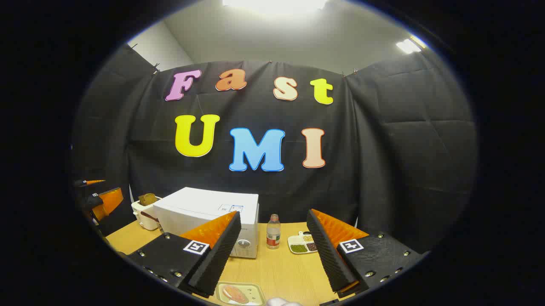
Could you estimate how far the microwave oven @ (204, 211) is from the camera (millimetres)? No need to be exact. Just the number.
391

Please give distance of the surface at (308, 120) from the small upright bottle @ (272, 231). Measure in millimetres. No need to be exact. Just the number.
788

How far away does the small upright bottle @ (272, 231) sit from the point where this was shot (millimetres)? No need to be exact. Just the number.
464

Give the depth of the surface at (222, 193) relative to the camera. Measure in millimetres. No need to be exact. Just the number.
588

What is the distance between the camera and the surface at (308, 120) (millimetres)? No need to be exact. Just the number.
890

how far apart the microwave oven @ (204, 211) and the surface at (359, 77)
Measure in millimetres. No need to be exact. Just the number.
1444

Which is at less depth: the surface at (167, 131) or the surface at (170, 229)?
surface at (170, 229)

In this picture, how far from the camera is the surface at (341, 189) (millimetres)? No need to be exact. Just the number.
842

